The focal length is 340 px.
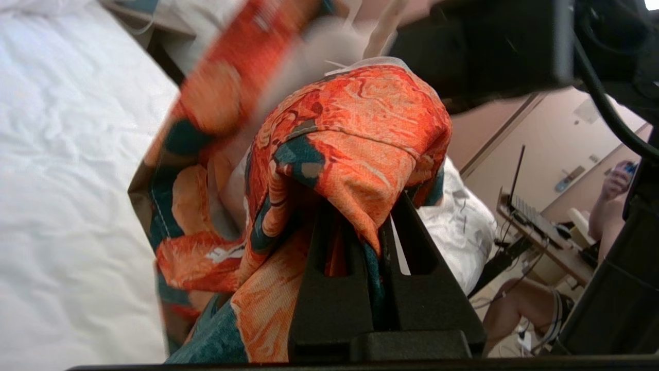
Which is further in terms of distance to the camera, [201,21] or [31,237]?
[201,21]

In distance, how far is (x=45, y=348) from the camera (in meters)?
0.32

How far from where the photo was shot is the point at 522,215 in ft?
3.83

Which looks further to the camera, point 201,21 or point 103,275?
point 201,21

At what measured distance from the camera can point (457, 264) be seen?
41.06 inches

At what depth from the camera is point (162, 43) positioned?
3.686 feet

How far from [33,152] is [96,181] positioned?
0.271 feet

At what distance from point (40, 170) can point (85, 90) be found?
0.22m

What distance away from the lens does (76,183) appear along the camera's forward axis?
45.7 cm

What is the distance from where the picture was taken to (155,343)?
379 millimetres

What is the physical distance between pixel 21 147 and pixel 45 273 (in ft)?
0.64

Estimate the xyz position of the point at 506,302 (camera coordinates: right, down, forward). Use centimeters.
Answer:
(71.8, 45.4, 134.8)

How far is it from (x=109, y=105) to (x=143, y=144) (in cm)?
10.3

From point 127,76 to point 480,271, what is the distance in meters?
1.17

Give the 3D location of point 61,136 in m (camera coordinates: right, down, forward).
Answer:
(-0.401, -0.081, 0.492)

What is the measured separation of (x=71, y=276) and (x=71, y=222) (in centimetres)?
7.7

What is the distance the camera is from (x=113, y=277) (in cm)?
40.4

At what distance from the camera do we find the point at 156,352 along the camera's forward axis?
372 mm

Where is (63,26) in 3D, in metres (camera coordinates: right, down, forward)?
(-0.544, -0.335, 0.672)

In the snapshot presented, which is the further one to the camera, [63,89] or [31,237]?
[63,89]

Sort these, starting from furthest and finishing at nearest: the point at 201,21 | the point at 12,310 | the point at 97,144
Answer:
the point at 201,21
the point at 97,144
the point at 12,310

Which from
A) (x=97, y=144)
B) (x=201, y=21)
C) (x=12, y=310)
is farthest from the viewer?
(x=201, y=21)

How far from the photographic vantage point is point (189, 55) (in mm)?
1089
